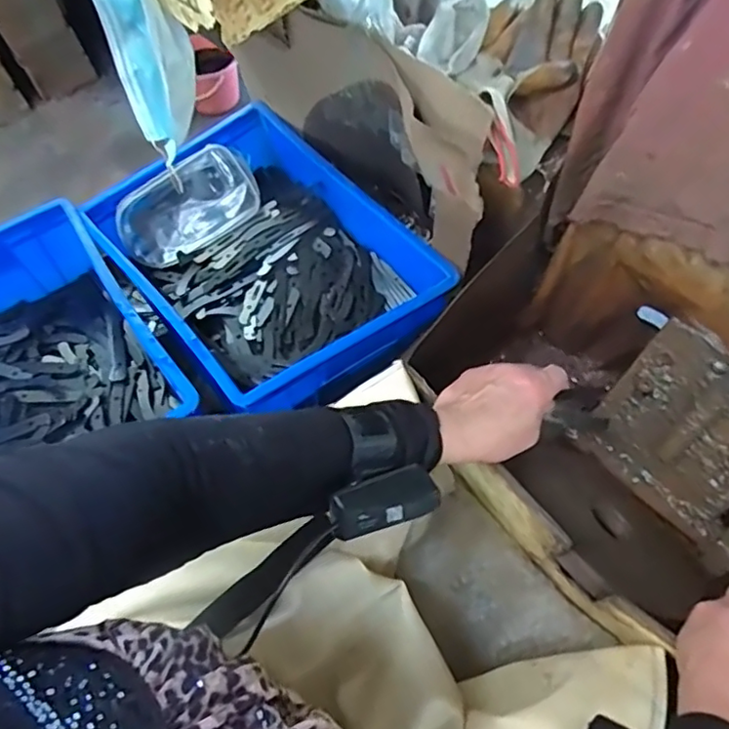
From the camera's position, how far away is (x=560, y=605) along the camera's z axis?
0.536 meters

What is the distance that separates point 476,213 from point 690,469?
1.094 feet

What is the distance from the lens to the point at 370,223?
0.781 meters

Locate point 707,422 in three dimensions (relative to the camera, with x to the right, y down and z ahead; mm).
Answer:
(314, 53, 546)

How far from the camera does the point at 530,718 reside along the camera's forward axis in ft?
1.337

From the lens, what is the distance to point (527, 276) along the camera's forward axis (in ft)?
2.192

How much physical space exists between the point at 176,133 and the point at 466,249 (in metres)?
0.327

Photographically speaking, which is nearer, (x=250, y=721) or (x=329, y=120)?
(x=250, y=721)

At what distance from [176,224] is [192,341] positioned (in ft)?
0.754

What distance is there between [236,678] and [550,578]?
1.183 ft

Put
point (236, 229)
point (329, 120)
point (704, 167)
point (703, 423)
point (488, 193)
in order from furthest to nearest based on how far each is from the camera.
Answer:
point (236, 229), point (329, 120), point (488, 193), point (703, 423), point (704, 167)

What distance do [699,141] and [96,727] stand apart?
0.529 metres

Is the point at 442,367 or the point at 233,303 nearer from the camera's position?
the point at 442,367

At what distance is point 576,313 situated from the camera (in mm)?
650

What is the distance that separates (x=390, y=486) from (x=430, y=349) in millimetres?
191

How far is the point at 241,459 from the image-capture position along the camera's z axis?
1.145ft

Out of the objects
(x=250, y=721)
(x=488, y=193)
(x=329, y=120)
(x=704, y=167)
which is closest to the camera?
(x=250, y=721)

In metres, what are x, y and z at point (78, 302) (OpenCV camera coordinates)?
(-0.408, -0.089, 0.837)

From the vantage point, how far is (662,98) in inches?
18.37

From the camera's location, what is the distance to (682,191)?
18.79 inches

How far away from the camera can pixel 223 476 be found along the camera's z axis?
34.2 cm

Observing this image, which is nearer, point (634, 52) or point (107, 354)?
point (634, 52)

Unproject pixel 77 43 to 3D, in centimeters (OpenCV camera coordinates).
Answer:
(-84.4, -94.4, 173.5)
